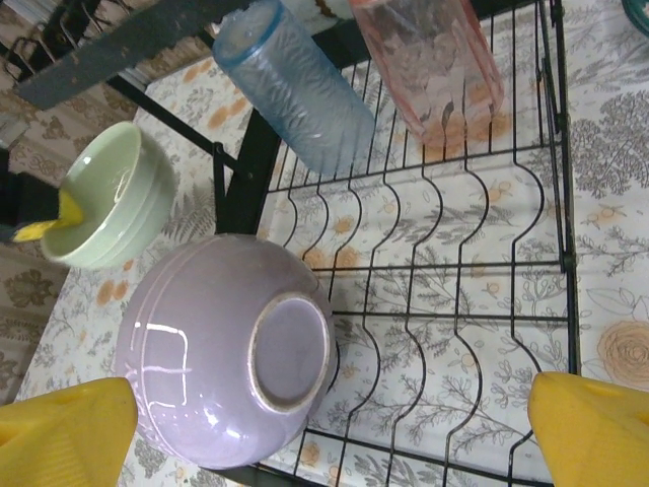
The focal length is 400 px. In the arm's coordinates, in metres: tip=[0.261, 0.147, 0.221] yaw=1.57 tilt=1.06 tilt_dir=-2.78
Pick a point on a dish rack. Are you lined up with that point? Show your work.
Dish rack: pixel (438, 249)
Spot straight below the gripper: (508, 435)
Gap right in the image: about -0.022 m
Gap up in the image: about 0.138 m
Image right, in the arm's axes = (cos(yaw), sin(yaw)) = (cos(1.57), sin(1.57)) = (0.001, 1.000)
Image up, in the arm's axes = (-sin(yaw), cos(yaw)) = (-1.000, 0.001)
Move = gap right * image right + gap up * image up = -0.022 * (0.001, 1.000) + 0.138 * (-1.000, 0.001) = (-0.138, -0.022) m
New position = tip + move = (0.261, 0.147) + (-0.138, -0.022) = (0.123, 0.125) m
Distance to move = sqrt((-0.138)^2 + (-0.022)^2) = 0.140 m
Lined up (within 0.02 m)? 0.140 >= 0.02, so no
